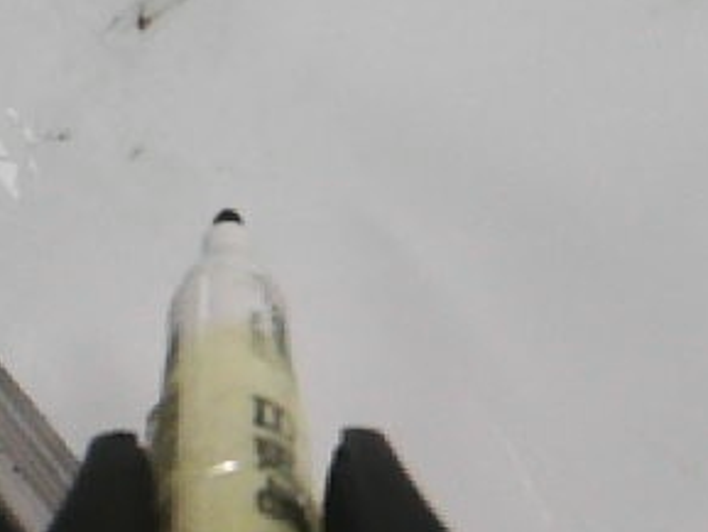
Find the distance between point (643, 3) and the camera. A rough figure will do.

25 cm

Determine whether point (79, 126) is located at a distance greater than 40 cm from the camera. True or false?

False

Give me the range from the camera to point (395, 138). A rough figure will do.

26 cm

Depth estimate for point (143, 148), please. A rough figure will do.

27 cm

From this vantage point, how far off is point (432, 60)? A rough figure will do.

26 cm

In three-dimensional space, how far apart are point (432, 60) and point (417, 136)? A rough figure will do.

2 cm

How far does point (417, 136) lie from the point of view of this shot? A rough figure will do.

26 cm

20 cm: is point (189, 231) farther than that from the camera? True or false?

True

